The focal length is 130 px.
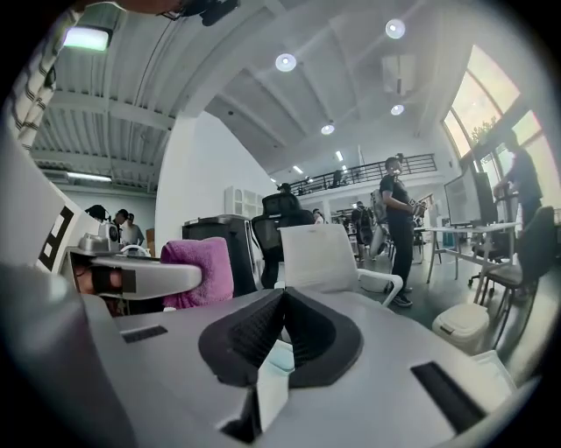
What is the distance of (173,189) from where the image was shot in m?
1.059

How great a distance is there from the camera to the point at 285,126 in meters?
5.277

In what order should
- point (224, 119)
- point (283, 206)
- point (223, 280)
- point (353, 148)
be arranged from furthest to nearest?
point (353, 148) > point (224, 119) > point (283, 206) > point (223, 280)

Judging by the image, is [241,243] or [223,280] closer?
[223,280]

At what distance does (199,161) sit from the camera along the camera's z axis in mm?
2029

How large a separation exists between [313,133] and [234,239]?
267.12 inches

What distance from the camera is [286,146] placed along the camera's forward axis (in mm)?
6362

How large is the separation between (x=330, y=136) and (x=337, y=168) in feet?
5.250

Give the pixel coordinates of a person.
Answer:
(399,228)

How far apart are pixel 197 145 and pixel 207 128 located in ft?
1.900

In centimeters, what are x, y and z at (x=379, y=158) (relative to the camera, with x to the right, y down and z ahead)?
(414.6, -270.5, 446.8)

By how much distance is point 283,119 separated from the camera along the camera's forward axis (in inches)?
193.60

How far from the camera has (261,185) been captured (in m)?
3.505

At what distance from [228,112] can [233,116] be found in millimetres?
281

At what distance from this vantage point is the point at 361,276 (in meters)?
0.721

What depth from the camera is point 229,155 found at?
2.671 m

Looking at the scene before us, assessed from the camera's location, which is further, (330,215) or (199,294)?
(330,215)

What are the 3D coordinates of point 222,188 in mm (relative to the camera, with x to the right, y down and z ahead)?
(-1163, -690, 2460)
